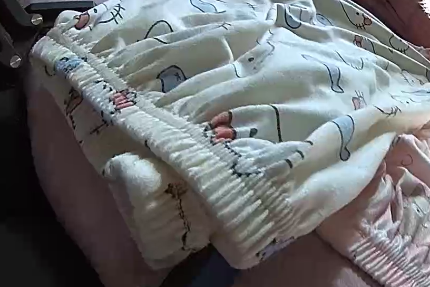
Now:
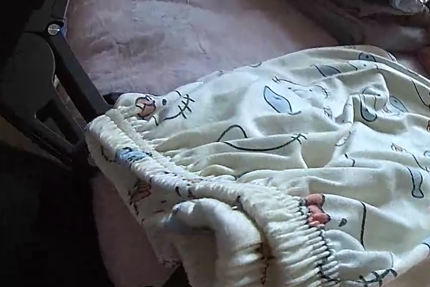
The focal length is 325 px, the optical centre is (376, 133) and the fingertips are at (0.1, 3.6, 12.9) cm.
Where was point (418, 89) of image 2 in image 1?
[345, 9]
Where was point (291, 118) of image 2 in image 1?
[216, 16]
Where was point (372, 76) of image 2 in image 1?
out of view
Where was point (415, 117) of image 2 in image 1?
[341, 31]
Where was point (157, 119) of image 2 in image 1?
[91, 26]
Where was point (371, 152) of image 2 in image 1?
[293, 51]
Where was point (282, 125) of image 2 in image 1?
[208, 21]
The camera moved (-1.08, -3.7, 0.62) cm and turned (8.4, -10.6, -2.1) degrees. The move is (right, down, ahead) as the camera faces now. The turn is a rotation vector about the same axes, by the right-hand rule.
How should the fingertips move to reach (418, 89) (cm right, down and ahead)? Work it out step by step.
Same point in image 1: (345, 9)
Lens distortion: too large to triangulate
Depth by eye ≈ 34.1 cm
Right of the camera = (x - centre x) · depth / focal length = (418 - 376) · 34.1 / 325 = 4.4 cm
Down from the camera = (y - centre y) · depth / focal length = (89 - 133) · 34.1 / 325 = -4.6 cm
Offset = (right, down, depth) - fingertips = (4.4, -4.6, 34.1) - (0.1, 3.6, 12.9) = (4.3, -8.2, 21.2) cm
Would the fingertips close on that exact spot? no
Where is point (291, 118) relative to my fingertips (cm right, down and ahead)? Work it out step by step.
Same point in image 1: (216, 16)
Lens distortion: too large to triangulate
Depth by eye ≈ 17.1 cm
Right of the camera = (x - centre x) · depth / focal length = (291 - 376) · 17.1 / 325 = -4.5 cm
Down from the camera = (y - centre y) · depth / focal length = (118 - 133) · 17.1 / 325 = -0.8 cm
Offset = (right, down, depth) - fingertips = (-4.5, -0.8, 17.1) - (0.1, 3.6, 12.9) = (-4.6, -4.4, 4.2) cm
Would the fingertips close on that exact spot? no
